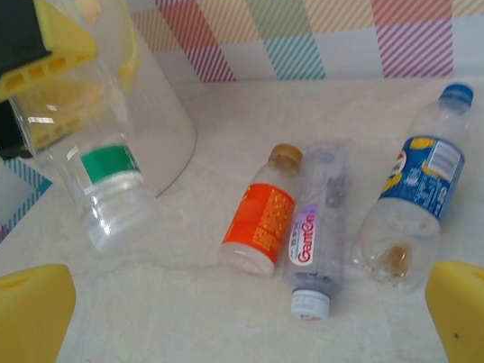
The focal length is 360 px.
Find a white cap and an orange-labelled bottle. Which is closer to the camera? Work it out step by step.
White cap: pixel (311, 304), depth: about 29.4 cm
Orange-labelled bottle: pixel (252, 243), depth: about 33.6 cm
Comparison: 29.4 < 33.6
Answer: white cap
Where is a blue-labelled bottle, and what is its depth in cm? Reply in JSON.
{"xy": [397, 241], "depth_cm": 31.1}
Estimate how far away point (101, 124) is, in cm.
21.8
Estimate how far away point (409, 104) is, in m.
0.45
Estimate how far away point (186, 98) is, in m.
0.69
